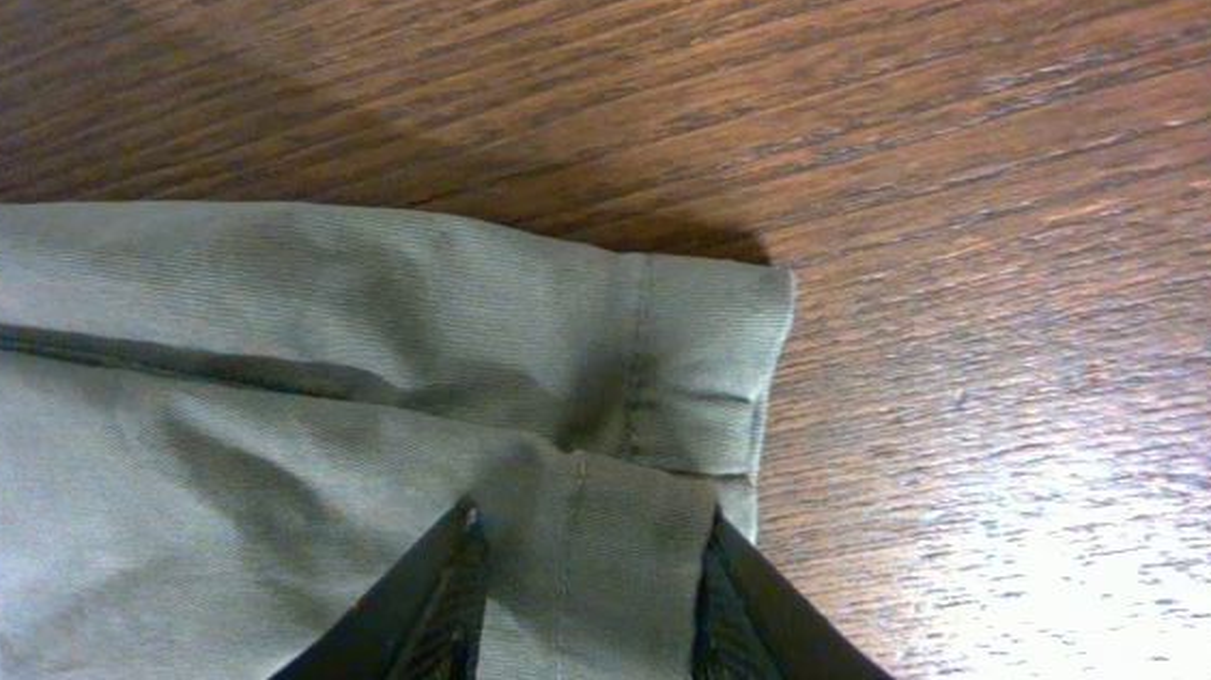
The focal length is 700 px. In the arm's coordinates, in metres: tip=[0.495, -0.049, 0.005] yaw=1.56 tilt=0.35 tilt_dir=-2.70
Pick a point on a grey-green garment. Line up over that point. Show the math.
Grey-green garment: pixel (222, 386)
Where the gripper would land: (579, 546)
Error right in the image ≈ -0.056 m
Error up in the image ≈ 0.018 m
Image right, in the arm's axes = (cos(yaw), sin(yaw)) = (cos(1.56), sin(1.56)) = (0.011, 1.000)
Image up, in the arm's axes = (-sin(yaw), cos(yaw)) = (-1.000, 0.011)
Move = error right * image right + error up * image up = -0.056 * (0.011, 1.000) + 0.018 * (-1.000, 0.011) = (-0.019, -0.056) m
Goal = tip + move = (0.495, -0.049) + (-0.019, -0.056) = (0.476, -0.105) m
Distance to move = sqrt((-0.019)^2 + (-0.056)^2) = 0.059 m
Lined up already (within 0.02 m)? 0.059 >= 0.02, so no
